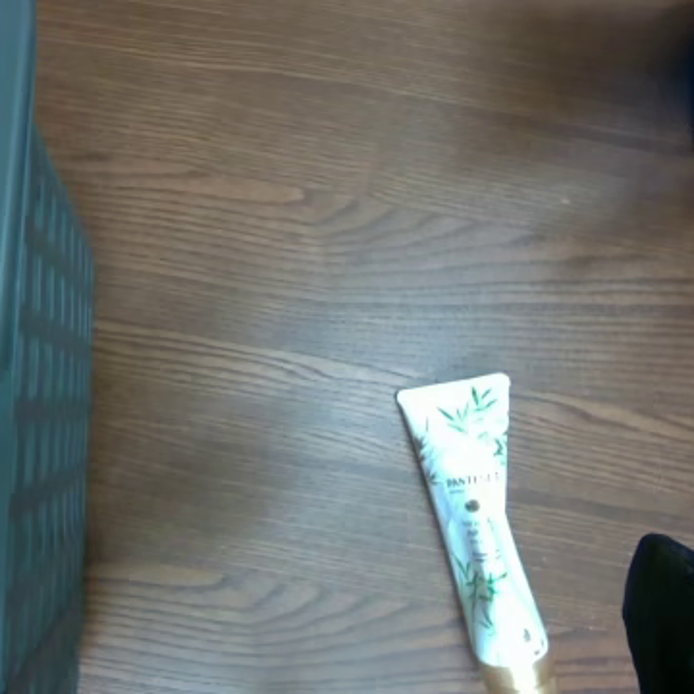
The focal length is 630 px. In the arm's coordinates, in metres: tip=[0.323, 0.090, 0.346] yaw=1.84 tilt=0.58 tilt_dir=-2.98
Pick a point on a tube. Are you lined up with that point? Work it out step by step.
Tube: pixel (457, 413)
Going straight down, the gripper lands at: (249, 454)
Offset right in the picture ≈ 0.143 m
Offset up in the picture ≈ 0.030 m
Picture right, in the arm's axes = (cos(yaw), sin(yaw)) = (cos(1.84), sin(1.84)) = (-0.266, 0.964)
Picture up, in the arm's axes = (-sin(yaw), cos(yaw)) = (-0.964, -0.266)
Move = offset right × picture right + offset up × picture up = 0.143 × (-0.266, 0.964) + 0.030 × (-0.964, -0.266) = (-0.067, 0.130) m
New position = tip + move = (0.323, 0.090) + (-0.067, 0.130) = (0.256, 0.220) m
Length of the move = √((-0.067)² + 0.130²) = 0.146 m
Lined up (within 0.02 m)? 0.146 ≥ 0.02, so no
